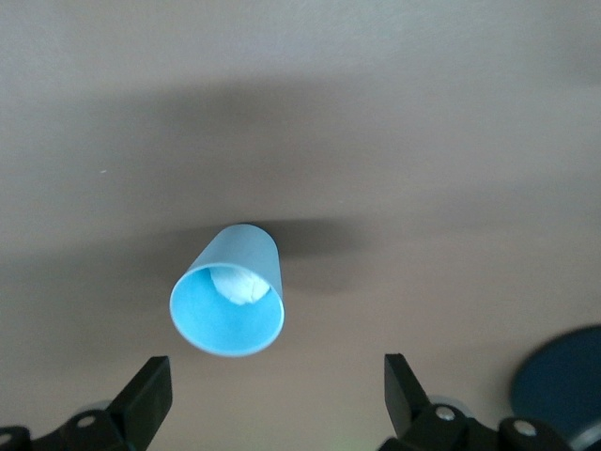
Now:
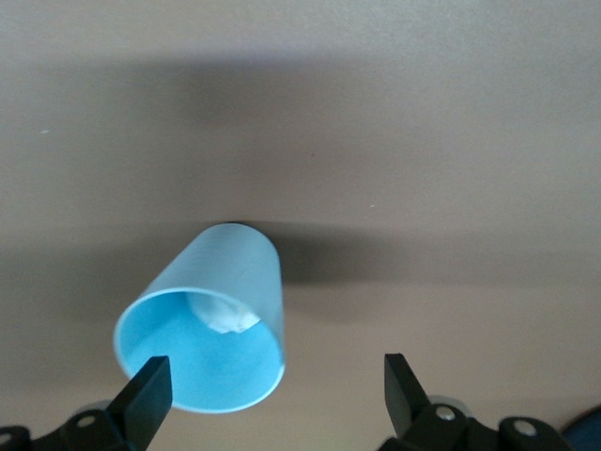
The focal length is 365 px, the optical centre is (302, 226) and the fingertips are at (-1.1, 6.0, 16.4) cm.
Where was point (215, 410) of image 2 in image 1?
[239, 352]
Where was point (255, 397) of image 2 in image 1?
[266, 342]
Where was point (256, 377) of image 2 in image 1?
[266, 330]
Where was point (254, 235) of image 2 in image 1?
[258, 231]
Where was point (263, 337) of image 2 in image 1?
[269, 303]
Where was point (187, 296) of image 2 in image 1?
[213, 280]
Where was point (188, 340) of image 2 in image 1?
[216, 310]
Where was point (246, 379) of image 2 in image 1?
[258, 332]
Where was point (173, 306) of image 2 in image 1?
[203, 287]
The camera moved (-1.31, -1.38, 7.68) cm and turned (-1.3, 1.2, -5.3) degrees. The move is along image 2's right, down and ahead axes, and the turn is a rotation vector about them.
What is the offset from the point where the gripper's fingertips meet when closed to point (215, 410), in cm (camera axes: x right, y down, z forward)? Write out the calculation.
Match in image 1: (239, 352)
Lens distortion: small
With the camera's turn undone = (239, 352) rotated by (1.3, -1.2, 5.3) degrees = (221, 337)
Parallax in y = 337 − 410 = -73 px
Pixels from centre = 337 − 226 = 111 px
Depth = (focal length × move down − pixels from centre × move ahead) / parallax = (365 × (-1.38) − 111 × 7.68) / (-73) = (-503.7 − 852.48) / (-73) = -1356.18 / (-73) = 18.6 cm
Right of the camera = (x − centre x) × depth / focal length = (215 − 302) × 18.6 / 365 = -4.4 cm
Down from the camera = (y − centre y) × depth / focal length = (410 − 226) × 18.6 / 365 = 9.4 cm
Offset = (right, down, depth) − fingertips = (-4.4, 9.4, 18.6) − (-1.1, 6.0, 16.4) = (-3.3, 3.4, 2.2) cm
Between the fingers? no
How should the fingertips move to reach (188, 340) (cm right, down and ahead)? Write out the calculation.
Match in image 1: (216, 310)
Lens distortion: small
With the camera's turn undone = (216, 310) rotated by (1.3, -1.2, 5.3) degrees = (201, 293)
Parallax in y = 293 − 340 = -47 px
Pixels from centre = 293 − 226 = 67 px
Depth = (focal length × move down − pixels from centre × move ahead) / parallax = (365 × (-1.38) − 67 × 7.68) / (-47) = (-503.7 − 514.56) / (-47) = -1018.26 / (-47) = 21.7 cm
Right of the camera = (x − centre x) × depth / focal length = (188 − 302) × 21.7 / 365 = -6.8 cm
Down from the camera = (y − centre y) × depth / focal length = (340 − 226) × 21.7 / 365 = 6.8 cm
Offset = (right, down, depth) − fingertips = (-6.8, 6.8, 21.7) − (-1.1, 6.0, 16.4) = (-5.7, 0.8, 5.3) cm
Between the fingers? no
